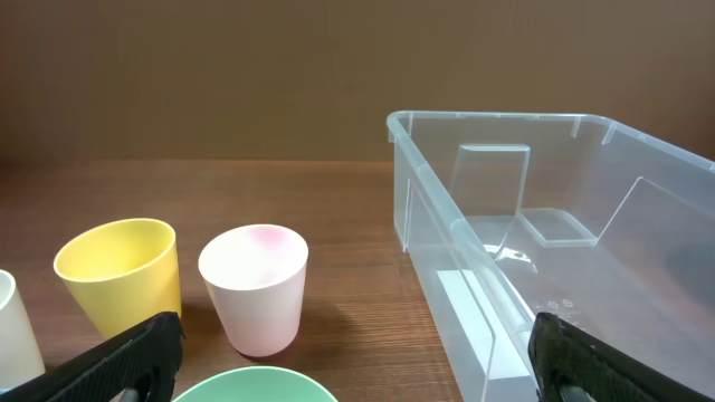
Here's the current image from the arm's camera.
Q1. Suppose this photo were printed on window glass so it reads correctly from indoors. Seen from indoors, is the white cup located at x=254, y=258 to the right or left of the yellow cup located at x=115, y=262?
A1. right

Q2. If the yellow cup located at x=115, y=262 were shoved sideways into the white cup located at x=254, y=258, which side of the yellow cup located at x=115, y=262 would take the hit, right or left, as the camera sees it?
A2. right

